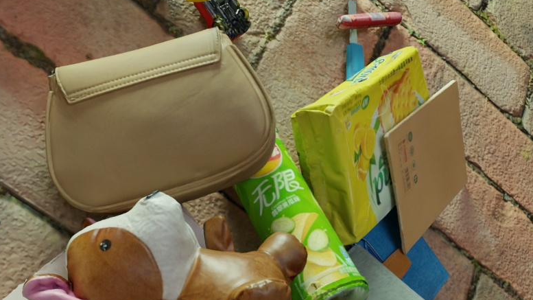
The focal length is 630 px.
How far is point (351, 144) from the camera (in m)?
0.686
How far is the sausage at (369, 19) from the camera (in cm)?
84.2
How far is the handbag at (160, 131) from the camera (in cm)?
58.2
